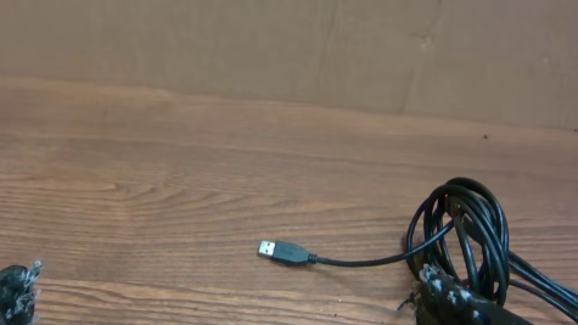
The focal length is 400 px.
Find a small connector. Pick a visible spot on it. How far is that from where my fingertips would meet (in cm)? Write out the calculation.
Where the fingertips would meet: pixel (227, 290), depth: about 9.5 cm
Small connector: pixel (287, 253), depth: about 32.9 cm
Forward = object depth - fingertip depth = 32.9 - 9.5 = 23.4 cm
Right of the fingertips: about 4.8 cm
Down from the fingertips: about 5.2 cm
Total distance = sqrt(forward^2 + right^2 + down^2) = sqrt(23.4^2 + 4.8^2 + 5.2^2) = 24.4 cm
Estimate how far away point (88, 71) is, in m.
0.601
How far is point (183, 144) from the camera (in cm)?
48.0
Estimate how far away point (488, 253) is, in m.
0.260
